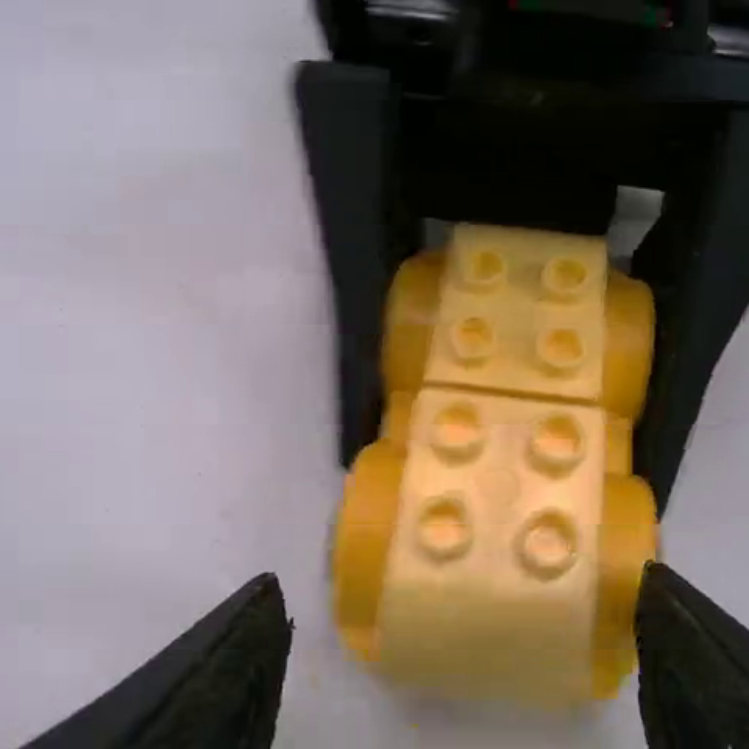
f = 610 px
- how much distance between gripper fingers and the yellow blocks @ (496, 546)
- 0.5 in
